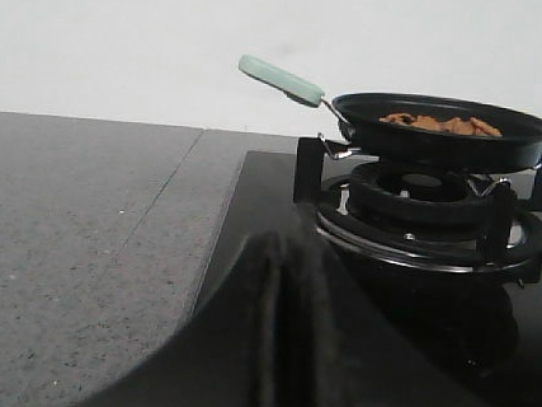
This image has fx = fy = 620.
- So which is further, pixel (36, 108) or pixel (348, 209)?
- pixel (36, 108)
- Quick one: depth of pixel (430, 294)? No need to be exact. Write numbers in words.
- thirty-eight centimetres
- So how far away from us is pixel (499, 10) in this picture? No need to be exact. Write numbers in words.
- sixty-eight centimetres
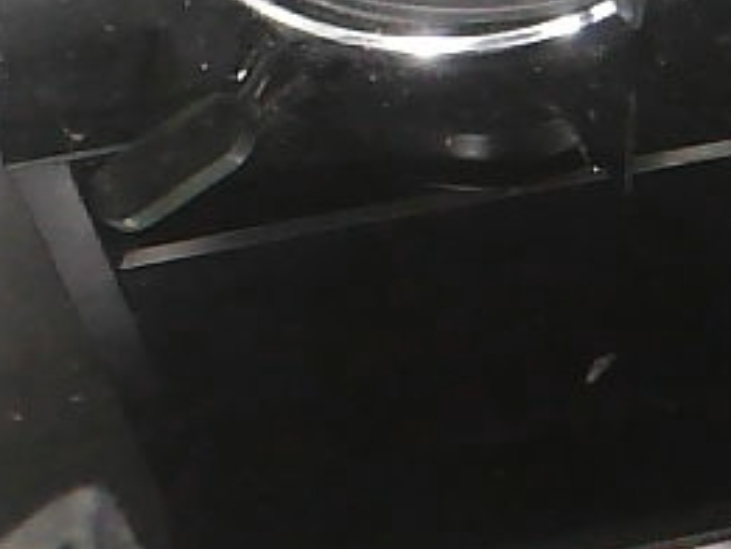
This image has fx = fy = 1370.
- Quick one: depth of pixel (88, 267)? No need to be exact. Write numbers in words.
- thirty-five centimetres
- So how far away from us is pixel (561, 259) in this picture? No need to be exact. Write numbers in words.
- thirty-four centimetres
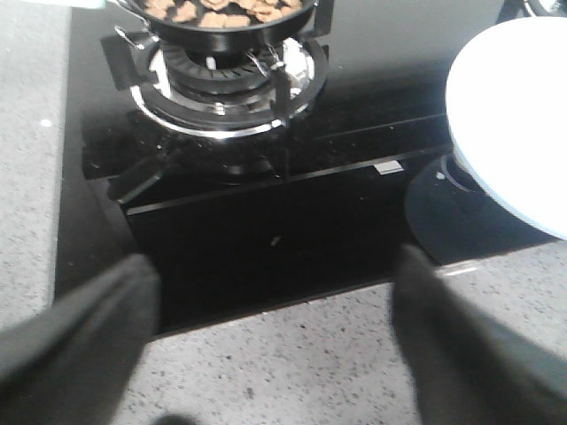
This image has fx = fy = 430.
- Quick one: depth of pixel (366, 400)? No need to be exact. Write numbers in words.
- twenty-four centimetres
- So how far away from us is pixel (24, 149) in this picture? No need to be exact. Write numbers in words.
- thirty-six centimetres
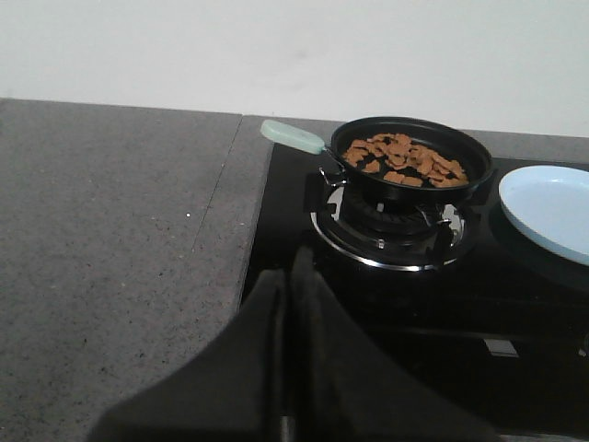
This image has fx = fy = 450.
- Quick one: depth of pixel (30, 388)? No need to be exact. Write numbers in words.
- thirty-three centimetres
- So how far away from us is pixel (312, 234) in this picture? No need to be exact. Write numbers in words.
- forty-eight centimetres
